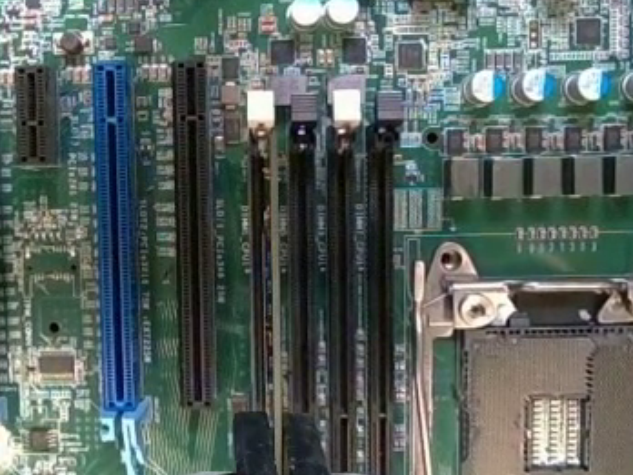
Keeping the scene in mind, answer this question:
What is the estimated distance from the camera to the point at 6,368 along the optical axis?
18.7cm

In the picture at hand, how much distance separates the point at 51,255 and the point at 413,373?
102 millimetres

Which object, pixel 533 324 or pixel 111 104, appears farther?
pixel 533 324

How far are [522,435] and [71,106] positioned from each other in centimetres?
14.9

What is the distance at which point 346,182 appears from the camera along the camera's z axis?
0.612ft

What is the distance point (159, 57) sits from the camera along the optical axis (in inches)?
7.27

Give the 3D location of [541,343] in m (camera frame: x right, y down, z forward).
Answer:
(0.058, 0.028, 0.198)

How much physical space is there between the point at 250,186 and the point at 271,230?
0.014 m

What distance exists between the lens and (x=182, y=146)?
0.588 ft

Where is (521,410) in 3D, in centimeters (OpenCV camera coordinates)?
(5.3, 4.6, 19.9)

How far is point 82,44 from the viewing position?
0.181 m

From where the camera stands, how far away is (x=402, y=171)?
7.59 inches

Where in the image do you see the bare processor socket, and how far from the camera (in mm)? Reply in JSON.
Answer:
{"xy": [555, 415], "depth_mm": 200}

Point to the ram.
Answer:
[279, 335]

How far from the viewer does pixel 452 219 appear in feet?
0.639

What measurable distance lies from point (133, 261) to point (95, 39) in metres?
0.060

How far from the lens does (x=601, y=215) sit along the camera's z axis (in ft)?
0.651
